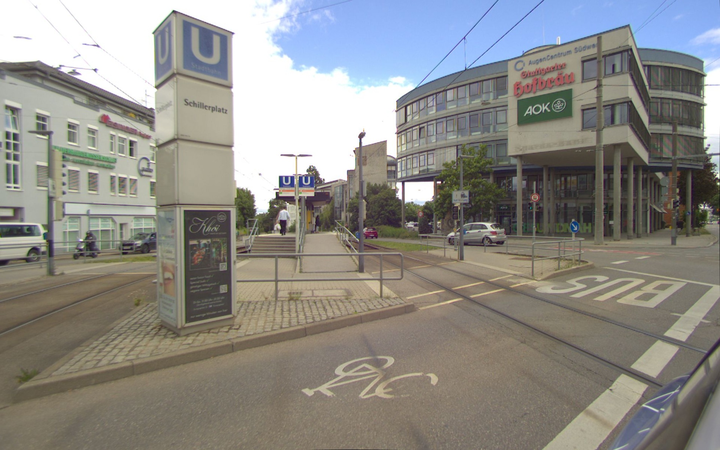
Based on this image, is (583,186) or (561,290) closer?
(561,290)

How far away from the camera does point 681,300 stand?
6.89 metres

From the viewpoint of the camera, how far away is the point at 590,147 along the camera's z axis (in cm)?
2873

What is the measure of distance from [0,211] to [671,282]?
31.5 metres

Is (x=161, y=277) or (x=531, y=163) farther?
(x=531, y=163)

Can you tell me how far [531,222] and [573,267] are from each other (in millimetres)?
32685

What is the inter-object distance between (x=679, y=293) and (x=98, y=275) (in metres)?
14.1

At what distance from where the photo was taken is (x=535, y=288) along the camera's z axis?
27.2 feet

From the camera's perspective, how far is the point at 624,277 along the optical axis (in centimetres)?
984

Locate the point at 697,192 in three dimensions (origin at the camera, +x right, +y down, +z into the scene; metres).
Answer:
(41.67, -3.25, 45.30)

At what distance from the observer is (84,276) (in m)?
10.3

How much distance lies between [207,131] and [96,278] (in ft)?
25.8

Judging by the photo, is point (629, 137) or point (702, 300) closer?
point (702, 300)

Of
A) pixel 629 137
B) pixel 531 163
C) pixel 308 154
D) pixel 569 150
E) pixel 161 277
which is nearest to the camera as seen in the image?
pixel 161 277

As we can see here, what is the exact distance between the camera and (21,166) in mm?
23159

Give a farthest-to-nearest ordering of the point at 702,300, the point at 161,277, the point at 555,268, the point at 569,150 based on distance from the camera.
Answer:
the point at 569,150 → the point at 555,268 → the point at 702,300 → the point at 161,277

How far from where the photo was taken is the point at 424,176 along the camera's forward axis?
4789 centimetres

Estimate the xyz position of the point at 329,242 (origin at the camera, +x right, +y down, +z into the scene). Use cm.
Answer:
(-133, 108, 1939)

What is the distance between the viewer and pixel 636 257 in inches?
605

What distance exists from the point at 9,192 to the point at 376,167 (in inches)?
2334

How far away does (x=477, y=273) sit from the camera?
10.7 metres

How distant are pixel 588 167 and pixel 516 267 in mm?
34907

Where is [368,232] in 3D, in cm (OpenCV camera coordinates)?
(183, 151, 4939)
